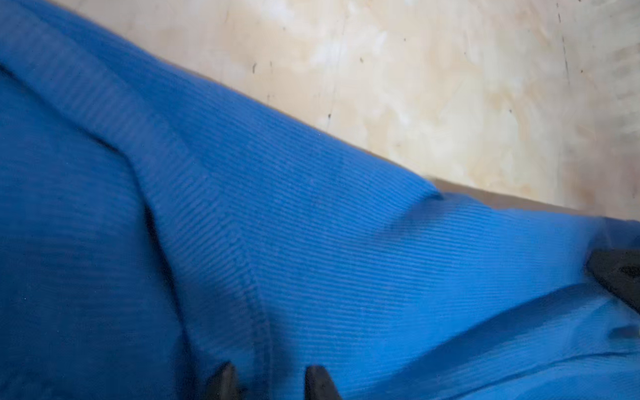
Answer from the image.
depth check: the point at <626, 358> vs the point at <0, 122>, which is farther -> the point at <626, 358>
Let me know the depth of the point at <86, 118>. -> 71 mm
Distance of the point at <388, 126> from the lens? -> 161 mm
depth from camera for the point at <629, 305> -> 232 mm
Range to the point at <281, 247>? -> 105 mm
Is the point at <428, 372> out past 60 mm from the camera? Answer yes or no. -> yes
Work out how far the point at <428, 372> is from the point at <388, 126>. -> 97 mm
